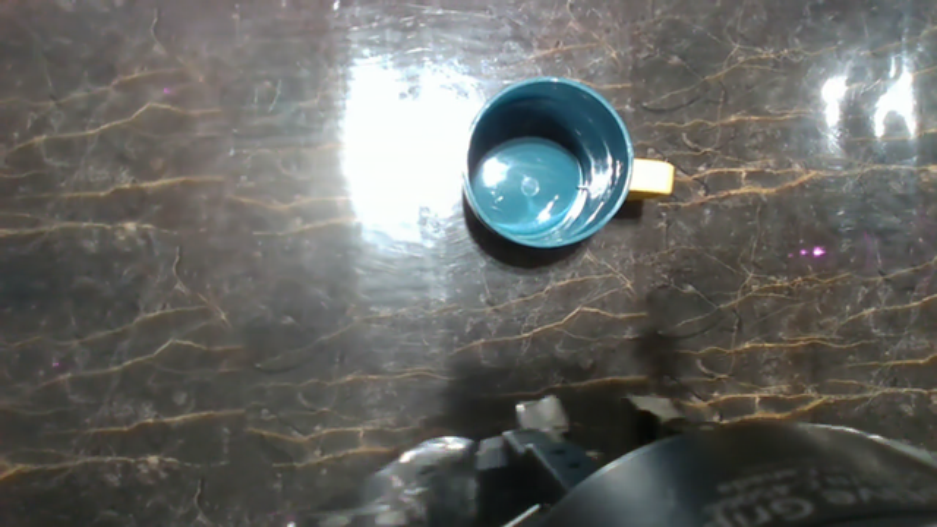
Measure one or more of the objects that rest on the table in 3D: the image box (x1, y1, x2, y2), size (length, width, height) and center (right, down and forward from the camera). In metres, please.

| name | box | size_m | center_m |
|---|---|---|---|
| teal mug | [464, 78, 673, 249] | [0.099, 0.077, 0.101] | [0.044, -0.049, 0.373] |

